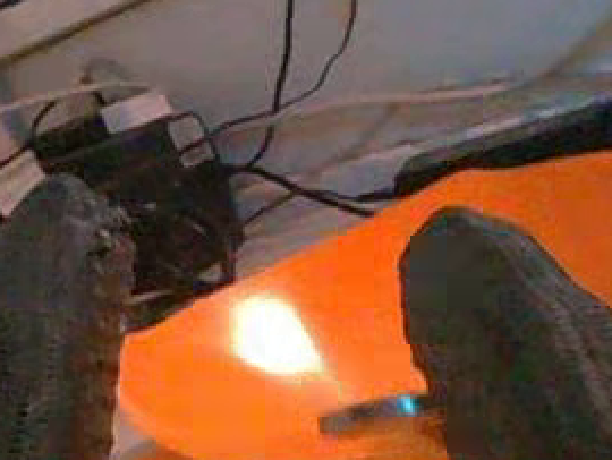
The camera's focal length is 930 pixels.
Q1. Camera distance of the point at (x=477, y=66)?
1. 96.5 cm
2. 159.7 cm
3. 58.3 cm
4. 35.2 cm
A1. 3. 58.3 cm

Q2. Quick one: the point at (x=26, y=223) or the point at (x=411, y=50), which is farther out from the camera?
1. the point at (x=26, y=223)
2. the point at (x=411, y=50)
A2. 2. the point at (x=411, y=50)

Q3. How much distance lies between the point at (x=488, y=184) and the point at (x=445, y=89), point to point?
1. 244.8 cm
2. 29.1 cm
3. 120.3 cm
4. 59.1 cm
A3. 2. 29.1 cm

Q4. I need to know: is the point at (x=7, y=53) nearer the camera than the point at (x=445, y=89) is?
1. No
2. Yes
A4. 1. No

Q5. Which is more close to camera, the point at (x=66, y=23) or the point at (x=488, y=184)?
1. the point at (x=488, y=184)
2. the point at (x=66, y=23)
A5. 1. the point at (x=488, y=184)

